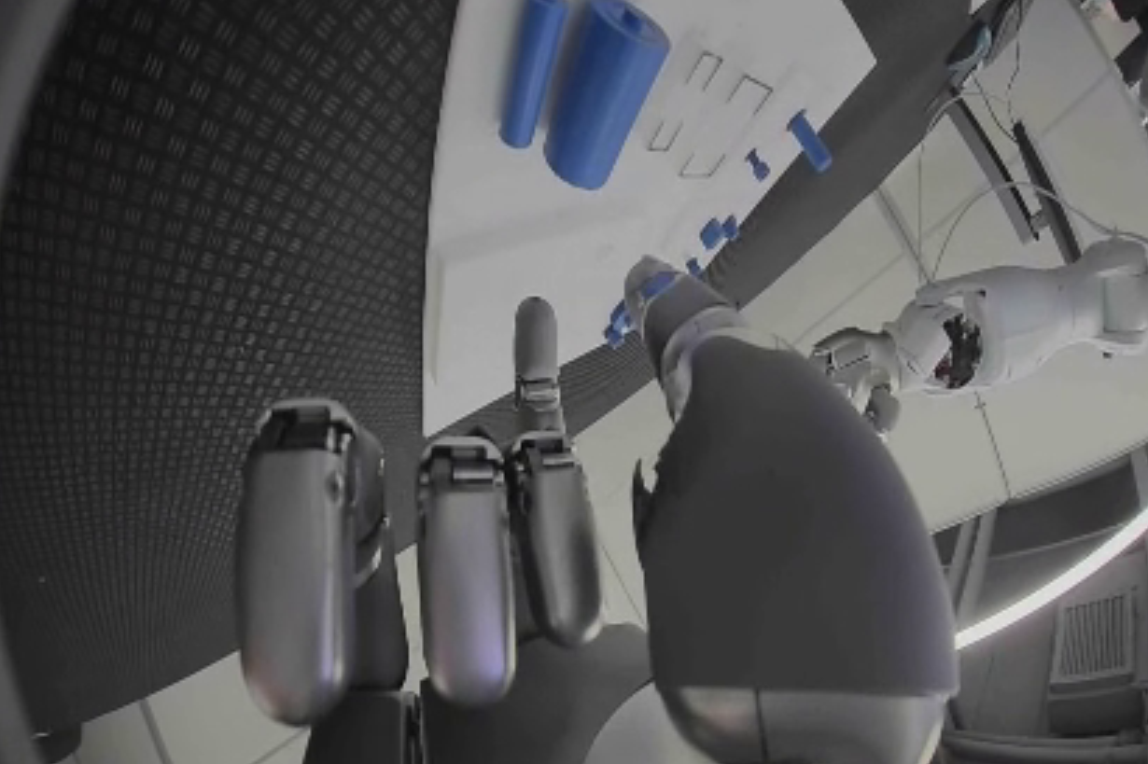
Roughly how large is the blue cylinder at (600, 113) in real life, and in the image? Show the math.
True span ≈ 6.2 cm
Edges: (577, 186), (634, 8)
Span in pixels = √((634 - 577)² + (186 - 8)²) = 187 px
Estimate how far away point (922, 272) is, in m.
1.18
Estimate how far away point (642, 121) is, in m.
0.18
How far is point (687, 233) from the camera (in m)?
0.35
